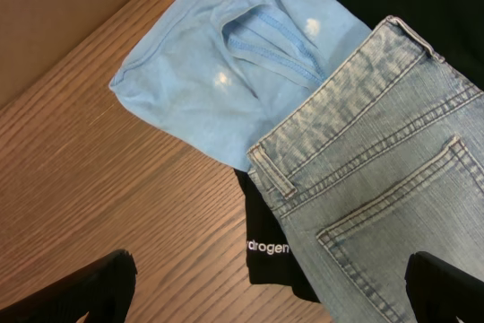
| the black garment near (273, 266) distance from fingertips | 17.5 centimeters |
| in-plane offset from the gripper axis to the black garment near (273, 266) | right 0.3 centimeters, down 12.3 centimeters |
